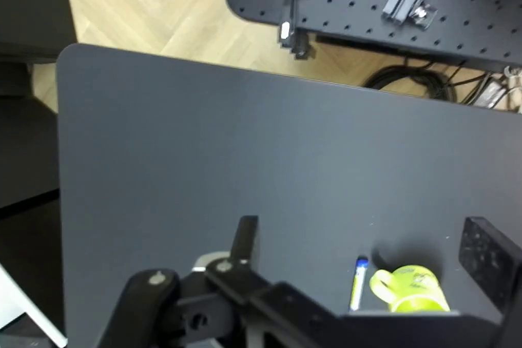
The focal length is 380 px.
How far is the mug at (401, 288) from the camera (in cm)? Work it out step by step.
Physical size ≈ 10.4 cm
Edge pixels: (371, 289), (440, 288)
Size in the image = √((440 − 371)² + (289 − 288)²) = 69 px
Depth = focal length × physical size ÷ size in the image = 380 × 10.4 ÷ 69 = 57.3 cm
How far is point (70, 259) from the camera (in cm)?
74.8
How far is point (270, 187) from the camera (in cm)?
63.5
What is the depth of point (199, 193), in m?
0.66
